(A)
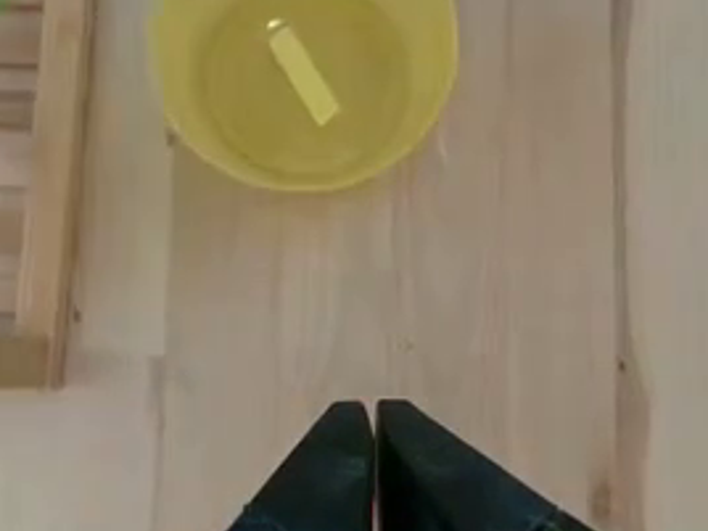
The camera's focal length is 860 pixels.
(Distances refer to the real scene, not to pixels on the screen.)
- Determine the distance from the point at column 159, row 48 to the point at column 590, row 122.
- Around 18.5 cm.
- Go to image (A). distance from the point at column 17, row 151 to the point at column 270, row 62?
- Around 11.6 cm.
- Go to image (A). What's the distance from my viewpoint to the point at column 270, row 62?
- Around 37.0 cm.
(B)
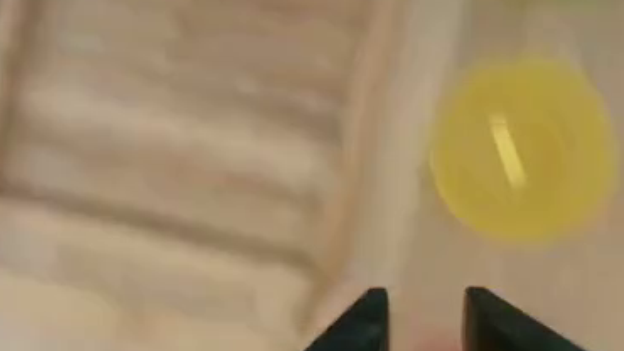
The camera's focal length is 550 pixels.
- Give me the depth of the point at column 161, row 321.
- Around 22.4 cm.
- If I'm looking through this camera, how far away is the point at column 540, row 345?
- Around 7.1 cm.
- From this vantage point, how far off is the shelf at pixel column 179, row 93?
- Around 39.5 cm.
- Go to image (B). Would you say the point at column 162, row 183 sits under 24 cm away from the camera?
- No.
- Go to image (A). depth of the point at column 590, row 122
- Around 37.8 cm.
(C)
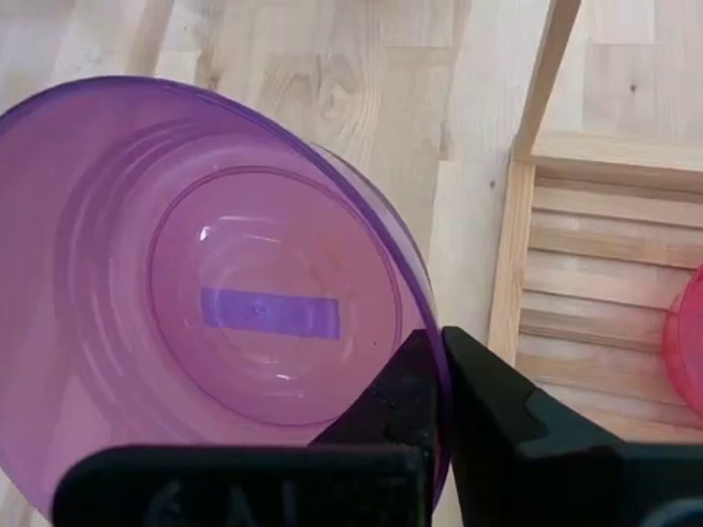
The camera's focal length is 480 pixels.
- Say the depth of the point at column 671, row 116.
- Around 29.8 cm.
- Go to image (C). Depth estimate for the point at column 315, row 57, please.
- Around 36.5 cm.
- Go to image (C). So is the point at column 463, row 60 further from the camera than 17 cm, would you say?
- Yes.
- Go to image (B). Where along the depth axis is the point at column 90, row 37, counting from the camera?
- Around 40.0 cm.
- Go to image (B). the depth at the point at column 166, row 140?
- Around 39.5 cm.
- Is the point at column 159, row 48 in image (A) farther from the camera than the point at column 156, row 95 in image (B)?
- No.
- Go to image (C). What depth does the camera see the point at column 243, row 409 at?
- Around 14.3 cm.
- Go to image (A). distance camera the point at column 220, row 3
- Around 36.2 cm.
